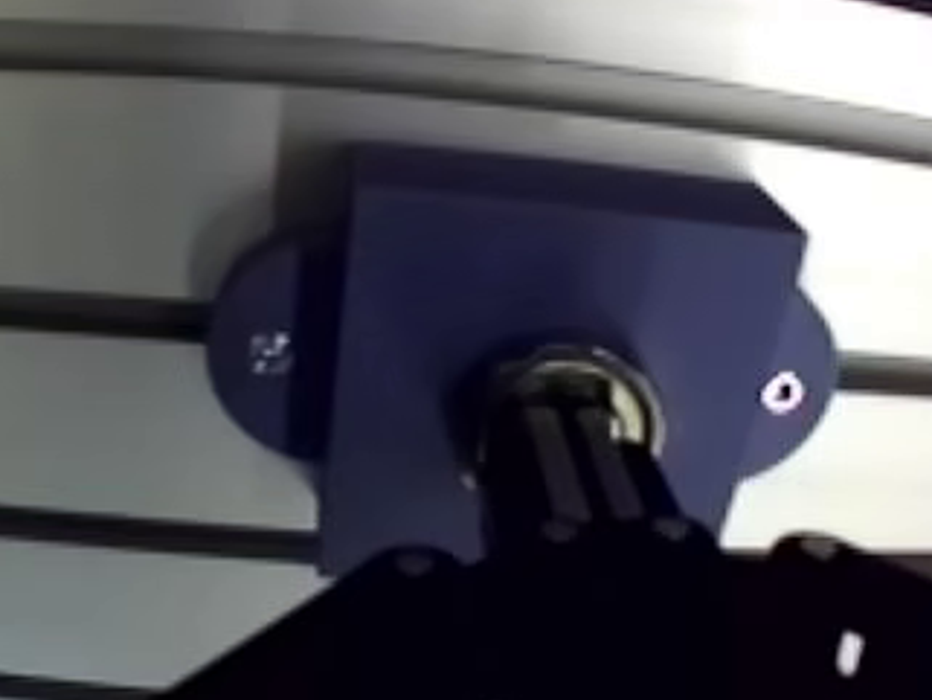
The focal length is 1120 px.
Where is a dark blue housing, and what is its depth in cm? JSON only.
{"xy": [405, 341], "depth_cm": 17.8}
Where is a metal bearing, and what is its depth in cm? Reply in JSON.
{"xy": [619, 393], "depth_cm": 17.6}
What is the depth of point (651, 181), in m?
0.18
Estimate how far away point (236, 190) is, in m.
0.19
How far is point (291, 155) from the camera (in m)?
0.19
